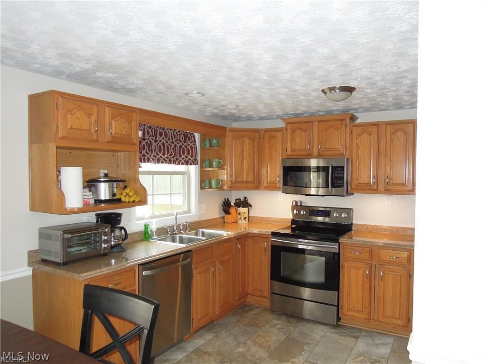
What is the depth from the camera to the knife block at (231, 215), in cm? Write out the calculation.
Edges: (232, 205), (231, 223)
Real span across the view ~ 23.4 cm
Apparent span = sqrt((232 - 231)**2 + (223 - 205)**2) = 18 px
Focal length ~ 340 px
Depth = focal length * real span / apparent span = 340 * 23.4 / 18 = 442.0 cm
